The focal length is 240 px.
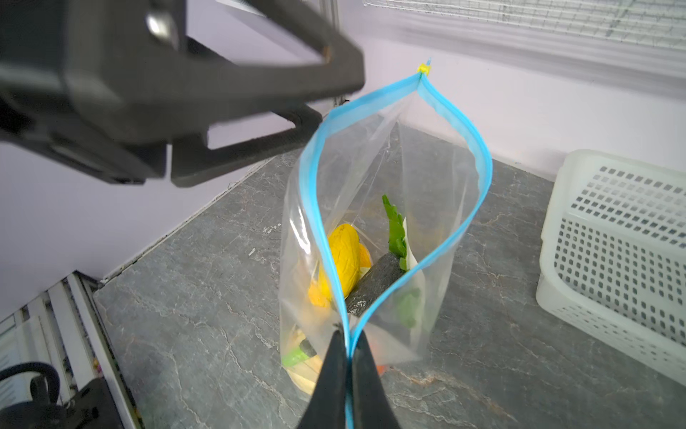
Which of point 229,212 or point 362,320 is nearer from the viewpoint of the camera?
point 362,320

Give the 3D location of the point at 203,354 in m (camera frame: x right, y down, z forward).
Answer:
(-0.210, 0.203, 0.350)

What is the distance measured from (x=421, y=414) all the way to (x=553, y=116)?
52.3 cm

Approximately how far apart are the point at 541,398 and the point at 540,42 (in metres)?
0.501

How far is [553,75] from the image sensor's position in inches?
16.64

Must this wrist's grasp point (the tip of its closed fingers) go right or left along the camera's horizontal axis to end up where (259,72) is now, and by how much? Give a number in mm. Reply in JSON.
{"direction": "left", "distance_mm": 25}

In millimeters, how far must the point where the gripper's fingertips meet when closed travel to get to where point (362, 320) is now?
11

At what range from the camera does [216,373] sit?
13.15 inches

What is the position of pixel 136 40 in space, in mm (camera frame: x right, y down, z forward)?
(-45, -33, 51)

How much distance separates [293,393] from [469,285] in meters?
0.291

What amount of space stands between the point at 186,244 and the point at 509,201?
0.630 m

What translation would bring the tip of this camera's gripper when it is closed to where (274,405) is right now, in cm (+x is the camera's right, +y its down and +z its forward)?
(-9.2, 18.8, 21.3)

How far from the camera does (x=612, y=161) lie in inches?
14.35

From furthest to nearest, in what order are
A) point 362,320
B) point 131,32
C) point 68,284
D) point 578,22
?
point 68,284, point 578,22, point 362,320, point 131,32

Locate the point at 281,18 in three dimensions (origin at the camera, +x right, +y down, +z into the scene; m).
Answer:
(-0.022, -0.059, 0.081)

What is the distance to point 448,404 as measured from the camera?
29.2cm

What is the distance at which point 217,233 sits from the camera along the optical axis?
0.480m

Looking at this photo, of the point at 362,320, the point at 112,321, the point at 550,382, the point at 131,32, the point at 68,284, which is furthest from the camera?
the point at 68,284

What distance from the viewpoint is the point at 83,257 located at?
45.2 centimetres

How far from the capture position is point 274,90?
0.239ft

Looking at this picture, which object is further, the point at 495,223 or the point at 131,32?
the point at 495,223

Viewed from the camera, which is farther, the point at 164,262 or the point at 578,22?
the point at 164,262

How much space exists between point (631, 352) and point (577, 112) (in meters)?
0.357

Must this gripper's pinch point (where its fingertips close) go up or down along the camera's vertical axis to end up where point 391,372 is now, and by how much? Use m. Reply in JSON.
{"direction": "down", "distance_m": 0.155}

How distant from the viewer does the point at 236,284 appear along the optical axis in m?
0.411

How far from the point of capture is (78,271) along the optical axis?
17.90 inches

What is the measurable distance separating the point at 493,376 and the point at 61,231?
0.706m
